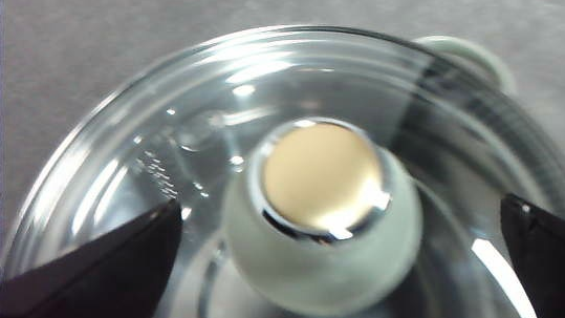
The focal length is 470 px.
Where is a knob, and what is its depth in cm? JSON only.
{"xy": [324, 215], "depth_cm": 15.4}
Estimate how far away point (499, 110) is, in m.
0.257
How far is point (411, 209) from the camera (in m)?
0.175
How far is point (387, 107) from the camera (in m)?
0.273
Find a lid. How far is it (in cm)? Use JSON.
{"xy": [189, 126], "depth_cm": 24.4}
